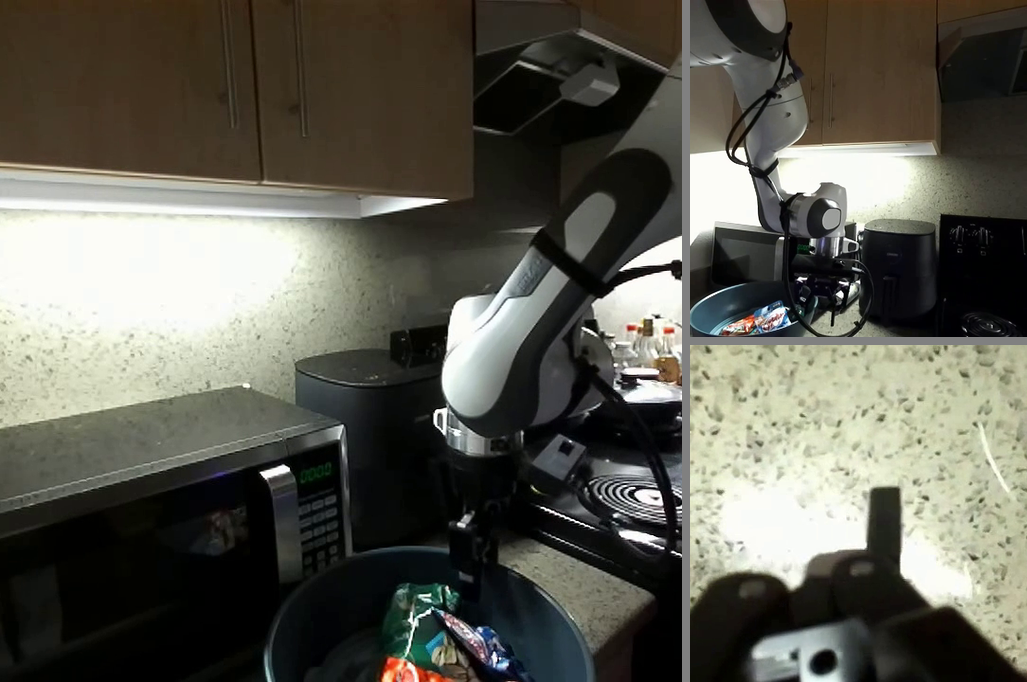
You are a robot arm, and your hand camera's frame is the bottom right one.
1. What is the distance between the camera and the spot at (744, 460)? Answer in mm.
249 millimeters
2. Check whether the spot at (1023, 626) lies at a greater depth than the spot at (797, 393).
Yes
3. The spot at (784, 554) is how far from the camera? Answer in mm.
265 millimeters
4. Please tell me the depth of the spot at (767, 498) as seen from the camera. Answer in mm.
255 millimeters
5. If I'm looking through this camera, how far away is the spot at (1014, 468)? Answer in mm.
251 millimeters
